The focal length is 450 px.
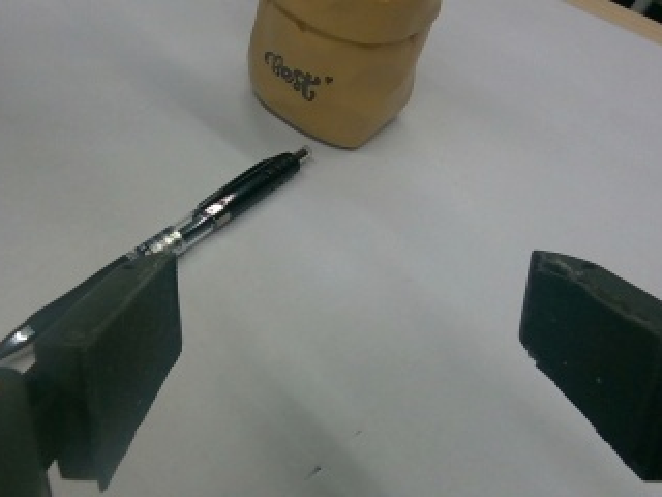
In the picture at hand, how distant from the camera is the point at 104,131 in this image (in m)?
0.212

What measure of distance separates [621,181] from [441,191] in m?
0.101

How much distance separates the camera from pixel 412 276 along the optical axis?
188mm

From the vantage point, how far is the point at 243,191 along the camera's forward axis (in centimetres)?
19.1

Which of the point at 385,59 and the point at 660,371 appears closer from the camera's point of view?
the point at 660,371

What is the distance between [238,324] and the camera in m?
0.165

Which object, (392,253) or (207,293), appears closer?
(207,293)

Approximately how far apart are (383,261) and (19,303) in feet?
0.459

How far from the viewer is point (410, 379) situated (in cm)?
16.2

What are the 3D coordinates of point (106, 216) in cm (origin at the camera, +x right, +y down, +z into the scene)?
(-9.4, -1.3, 18.4)

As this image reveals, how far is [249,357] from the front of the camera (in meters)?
0.158

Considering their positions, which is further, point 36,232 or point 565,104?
point 565,104

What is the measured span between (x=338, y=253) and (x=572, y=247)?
10.8cm

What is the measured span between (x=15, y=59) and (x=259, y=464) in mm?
245

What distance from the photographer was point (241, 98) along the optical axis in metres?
0.239

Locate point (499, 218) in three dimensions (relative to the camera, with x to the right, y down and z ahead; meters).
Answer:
(0.078, -0.014, 0.213)

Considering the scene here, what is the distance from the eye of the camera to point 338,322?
0.171 metres

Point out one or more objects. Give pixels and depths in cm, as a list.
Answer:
- pen [214,212]: 18.3 cm
- cup [342,63]: 18.7 cm
